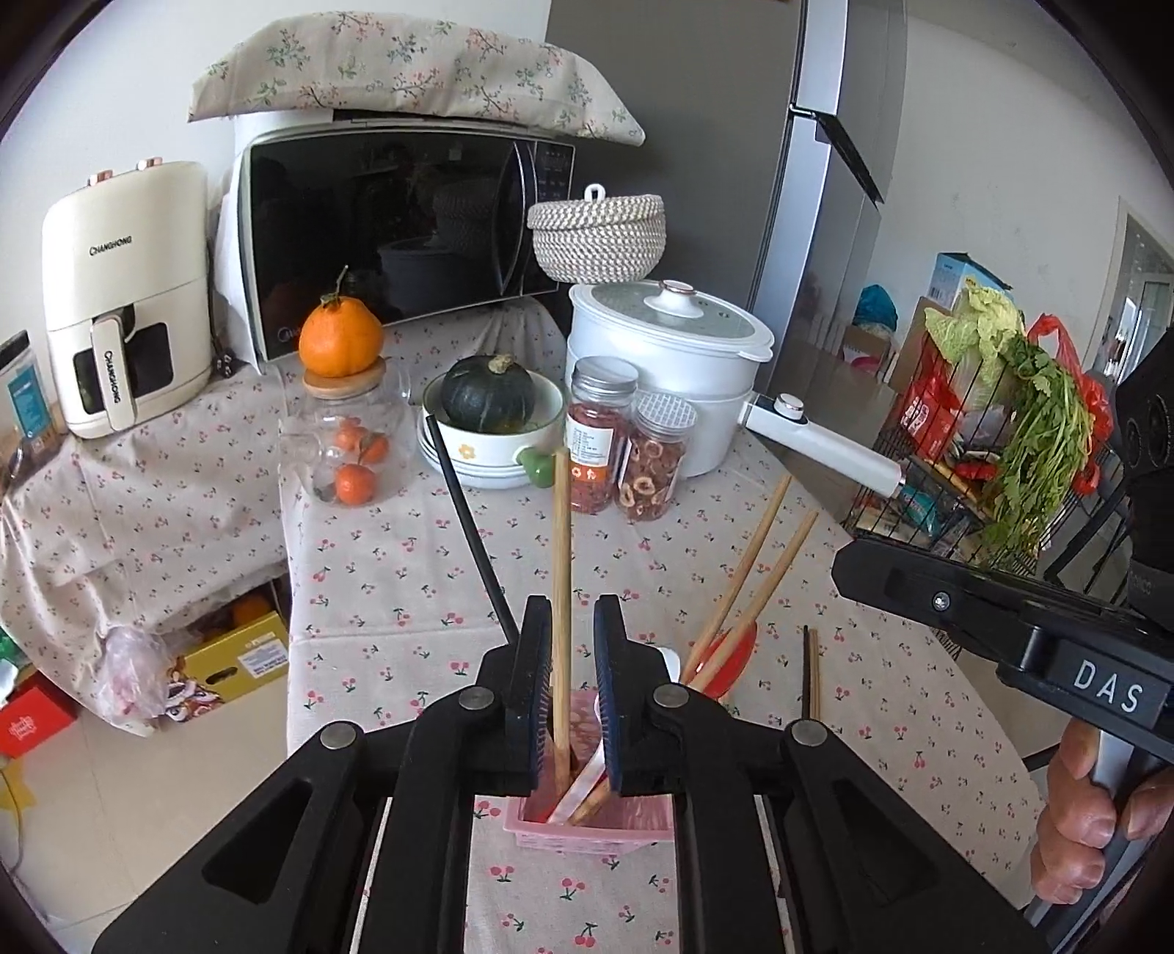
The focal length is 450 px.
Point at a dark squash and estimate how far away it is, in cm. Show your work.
Position in the image: (486, 392)
Opposite edges: (441, 394), (536, 394)
Size in the image = 536 - 441 = 95 px
Actual size ~ 9.9 cm
Depth = focal length * actual size / size in the image = 450 * 9.9 / 95 = 46.9 cm
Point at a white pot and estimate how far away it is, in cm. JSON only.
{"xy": [695, 346], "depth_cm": 39.6}
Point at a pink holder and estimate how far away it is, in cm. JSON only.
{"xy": [617, 836], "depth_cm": 15.5}
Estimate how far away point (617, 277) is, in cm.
48.9
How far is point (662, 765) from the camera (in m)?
0.062
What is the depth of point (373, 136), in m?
0.329
